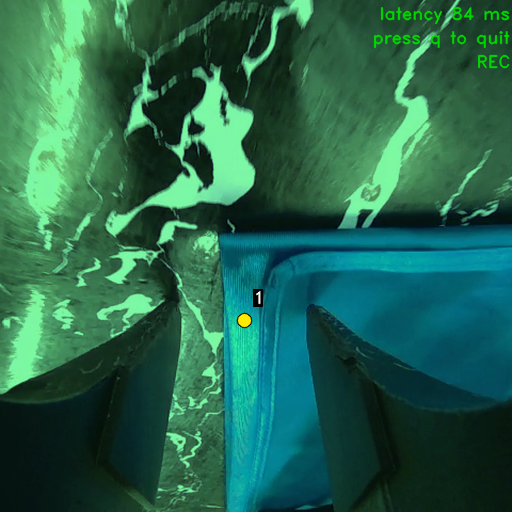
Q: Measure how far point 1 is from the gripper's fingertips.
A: about 0.5 cm
